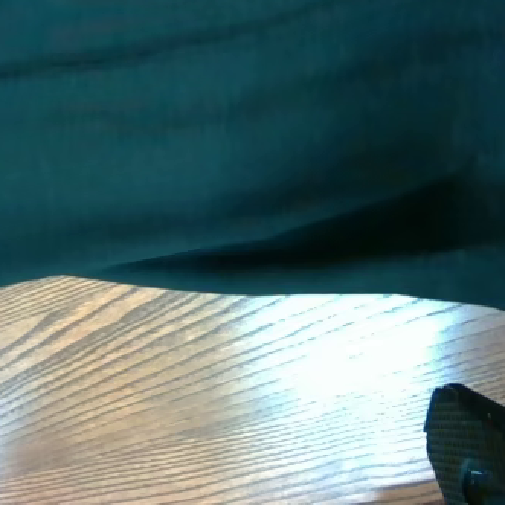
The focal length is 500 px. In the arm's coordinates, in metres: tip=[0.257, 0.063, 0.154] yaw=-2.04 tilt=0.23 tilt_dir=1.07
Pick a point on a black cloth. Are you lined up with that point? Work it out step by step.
Black cloth: pixel (286, 124)
Where the gripper would land: (276, 165)
Error right in the picture ~ 0.004 m
Error up in the picture ~ 0.021 m
Picture right, in the arm's axes = (cos(yaw), sin(yaw)) = (cos(-2.04), sin(-2.04)) = (-0.452, -0.892)
Picture up, in the arm's axes = (-sin(yaw), cos(yaw)) = (0.892, -0.452)
Move = error right * picture right + error up * picture up = 0.004 * (-0.452, -0.892) + 0.021 * (0.892, -0.452) = (0.017, -0.013) m
Goal = tip + move = (0.257, 0.063) + (0.017, -0.013) = (0.274, 0.050) m
Length of the move = sqrt(0.017**2 + (-0.013)**2) = 0.021 m
Lined up (within 0.02 m)? 0.021 >= 0.02, so no
